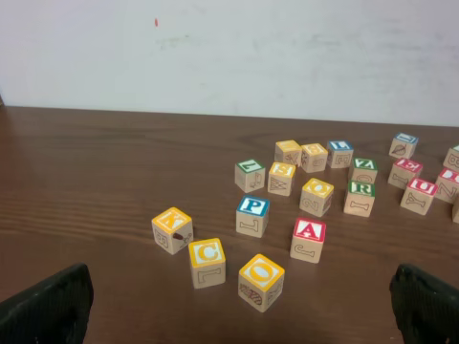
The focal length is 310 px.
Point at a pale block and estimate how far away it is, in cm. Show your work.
Position in the image: (172, 224)
Endpoints: (156, 241), (190, 218)
Apparent size = sqrt((190 - 156)**2 + (241 - 218)**2) = 41 px
Physical size ~ 4.4 cm
Depth = focal length * physical size / apparent size = 310 * 4.4 / 41 = 33.3 cm
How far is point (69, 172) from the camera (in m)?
0.442
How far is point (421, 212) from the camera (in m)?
0.374
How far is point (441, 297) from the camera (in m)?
0.072
